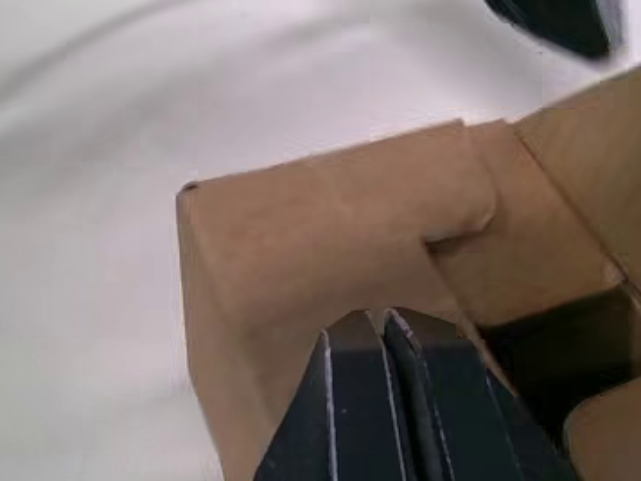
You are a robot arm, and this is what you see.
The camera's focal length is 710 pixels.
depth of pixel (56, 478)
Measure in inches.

About 5.3 in from the camera.

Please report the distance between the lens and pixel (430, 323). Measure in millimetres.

It's roughly 99 mm from the lens.

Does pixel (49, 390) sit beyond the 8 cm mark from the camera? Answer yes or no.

yes

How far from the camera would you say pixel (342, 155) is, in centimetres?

12.5 cm or so.

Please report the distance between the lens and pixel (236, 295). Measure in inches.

Around 4.3 in.

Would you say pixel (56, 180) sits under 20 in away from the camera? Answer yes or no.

yes

